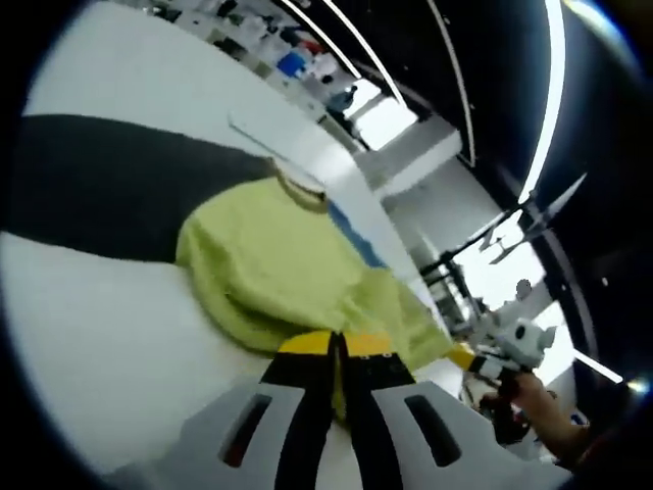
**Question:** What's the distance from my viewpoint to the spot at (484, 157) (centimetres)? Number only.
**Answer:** 353.7

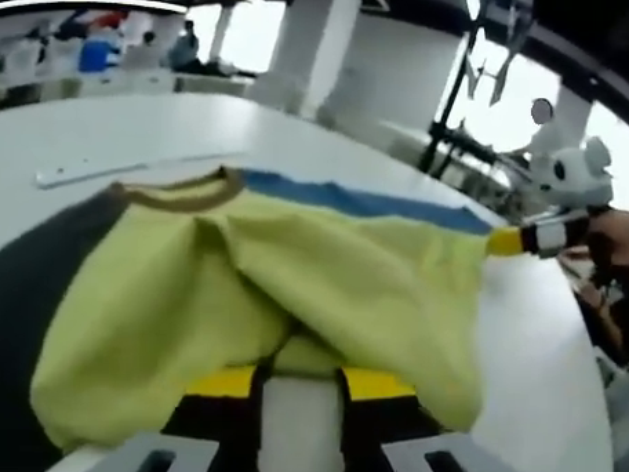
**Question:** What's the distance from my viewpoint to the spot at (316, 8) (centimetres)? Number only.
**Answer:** 342.3

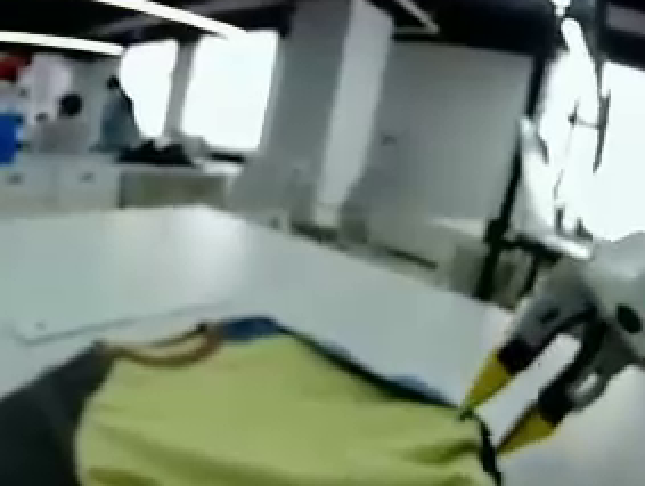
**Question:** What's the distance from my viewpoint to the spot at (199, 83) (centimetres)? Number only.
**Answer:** 577.1

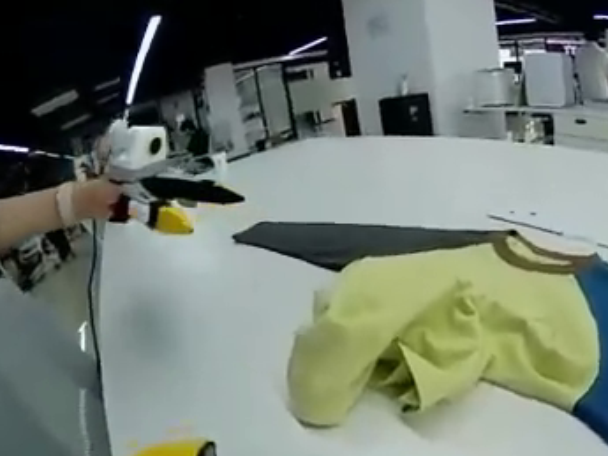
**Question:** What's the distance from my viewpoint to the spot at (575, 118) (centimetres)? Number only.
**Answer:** 178.6

